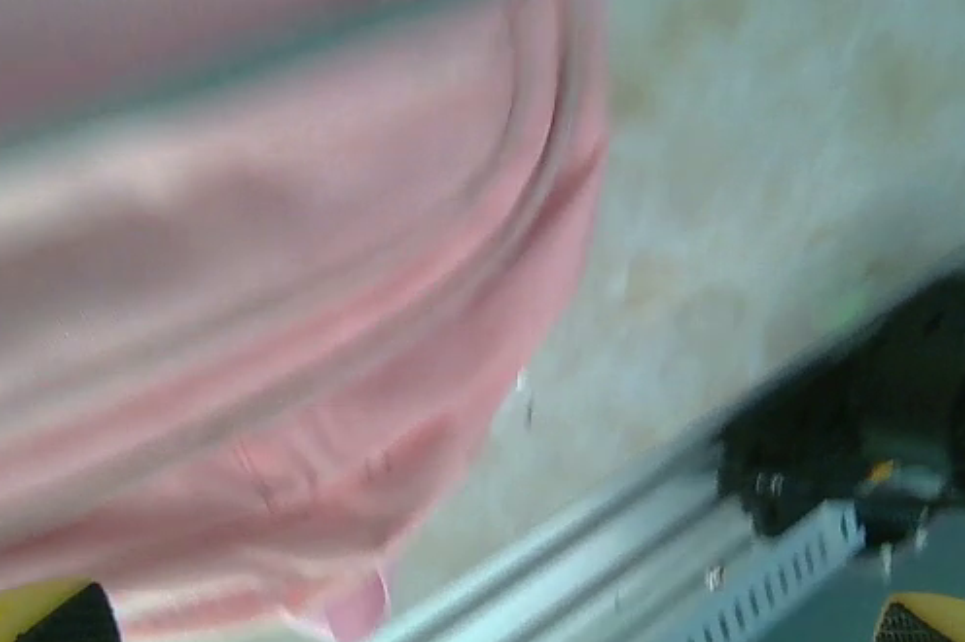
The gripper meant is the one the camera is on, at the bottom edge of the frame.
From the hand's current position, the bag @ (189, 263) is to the left.
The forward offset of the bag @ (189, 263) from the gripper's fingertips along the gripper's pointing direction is 81mm.
